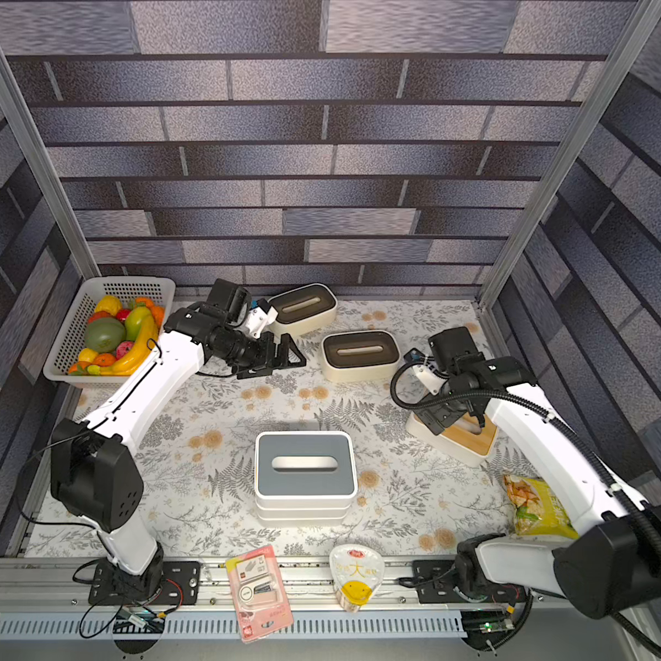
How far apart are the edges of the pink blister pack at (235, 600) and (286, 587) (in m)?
0.10
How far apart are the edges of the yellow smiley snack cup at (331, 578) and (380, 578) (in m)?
0.08
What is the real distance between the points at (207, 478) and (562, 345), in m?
0.88
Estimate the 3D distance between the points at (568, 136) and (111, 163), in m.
1.03
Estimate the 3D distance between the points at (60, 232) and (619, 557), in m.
1.22
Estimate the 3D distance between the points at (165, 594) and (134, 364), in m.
0.49
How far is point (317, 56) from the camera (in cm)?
79.2
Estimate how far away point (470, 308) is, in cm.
122.0
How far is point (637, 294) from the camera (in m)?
0.74
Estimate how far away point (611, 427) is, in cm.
80.3
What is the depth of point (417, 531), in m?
0.82
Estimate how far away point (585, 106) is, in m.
0.84
